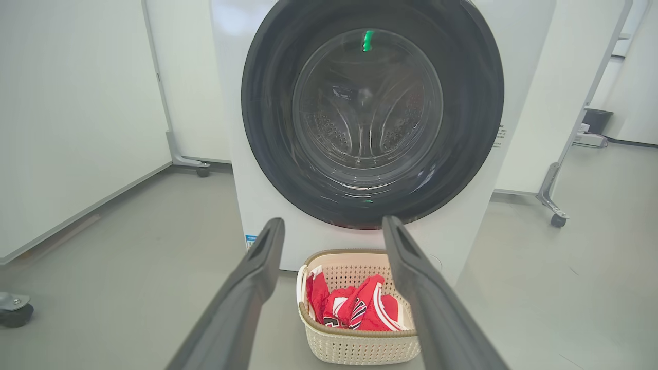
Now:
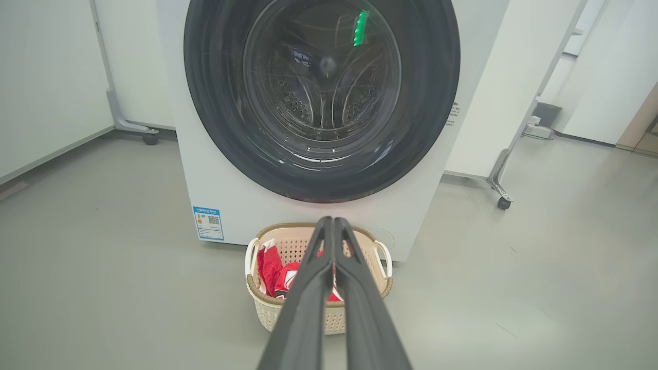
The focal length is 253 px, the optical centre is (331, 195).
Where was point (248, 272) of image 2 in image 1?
[299, 300]
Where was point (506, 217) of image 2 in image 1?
[561, 235]
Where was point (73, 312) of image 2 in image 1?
[142, 335]
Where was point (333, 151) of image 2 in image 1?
[377, 178]
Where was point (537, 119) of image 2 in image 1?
[586, 126]
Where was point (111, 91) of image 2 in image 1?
[170, 132]
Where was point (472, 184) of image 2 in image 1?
[520, 200]
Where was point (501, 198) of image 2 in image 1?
[555, 215]
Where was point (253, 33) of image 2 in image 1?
[299, 76]
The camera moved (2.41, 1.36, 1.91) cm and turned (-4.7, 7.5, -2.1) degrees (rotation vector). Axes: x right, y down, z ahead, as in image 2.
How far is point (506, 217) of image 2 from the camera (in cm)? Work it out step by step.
Same point in image 1: (561, 235)
Lens distortion: too large to triangulate
Depth ≈ 104.7 cm
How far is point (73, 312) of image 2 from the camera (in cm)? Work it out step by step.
Same point in image 1: (142, 335)
Lens distortion: too large to triangulate
Depth ≈ 45.0 cm
